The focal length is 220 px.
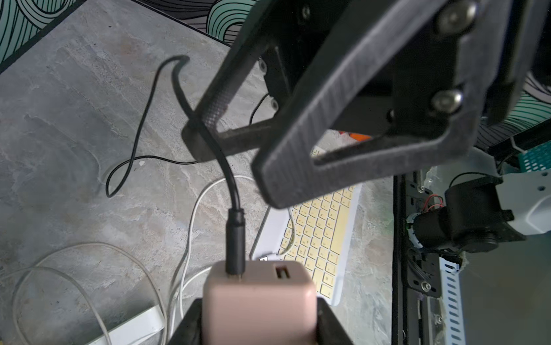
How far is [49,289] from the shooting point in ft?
0.785

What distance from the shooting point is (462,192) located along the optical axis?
364mm

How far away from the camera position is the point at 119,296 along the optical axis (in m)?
0.259

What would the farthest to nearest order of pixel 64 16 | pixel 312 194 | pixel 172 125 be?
pixel 64 16 → pixel 172 125 → pixel 312 194

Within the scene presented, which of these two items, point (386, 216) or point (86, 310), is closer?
point (86, 310)

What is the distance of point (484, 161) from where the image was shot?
0.612 metres

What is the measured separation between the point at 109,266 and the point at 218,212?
0.157 m

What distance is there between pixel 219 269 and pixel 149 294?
0.840 ft

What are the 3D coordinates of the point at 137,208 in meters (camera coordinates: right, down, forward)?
(-0.202, 0.050, 0.306)

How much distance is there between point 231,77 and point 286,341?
0.334 ft

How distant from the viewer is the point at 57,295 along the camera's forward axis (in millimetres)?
240

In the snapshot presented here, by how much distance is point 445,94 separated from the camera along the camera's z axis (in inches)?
3.02

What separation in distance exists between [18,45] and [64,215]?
12.50 inches

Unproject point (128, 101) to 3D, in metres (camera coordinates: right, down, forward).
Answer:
(-0.256, -0.115, 0.370)

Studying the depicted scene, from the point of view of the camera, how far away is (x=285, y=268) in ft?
0.305

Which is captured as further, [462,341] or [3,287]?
[462,341]

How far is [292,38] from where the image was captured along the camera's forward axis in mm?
115

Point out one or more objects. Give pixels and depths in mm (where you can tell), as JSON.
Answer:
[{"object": "black cable", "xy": [235, 234]}, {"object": "pink charger", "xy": [259, 310], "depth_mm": 79}]
